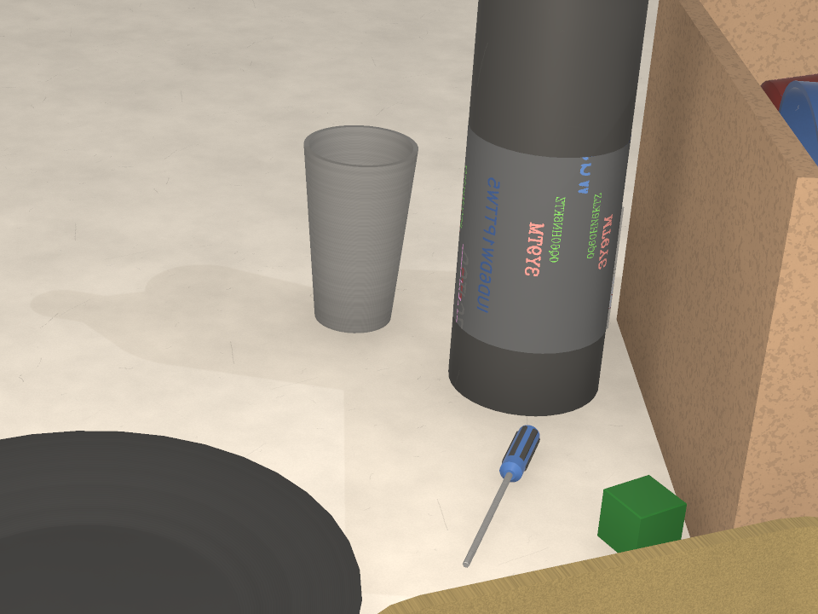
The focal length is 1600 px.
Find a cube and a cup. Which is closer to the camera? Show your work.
Cube: pixel (640, 515), depth ≈ 76.2 cm
Cup: pixel (357, 222), depth ≈ 93.1 cm
Depths: 76.2 < 93.1
Closer to the camera: cube
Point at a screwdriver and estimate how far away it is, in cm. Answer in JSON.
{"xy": [509, 473], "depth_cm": 82.7}
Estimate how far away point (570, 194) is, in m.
0.836
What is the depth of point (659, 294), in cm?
88.7
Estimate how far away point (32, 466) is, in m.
0.790
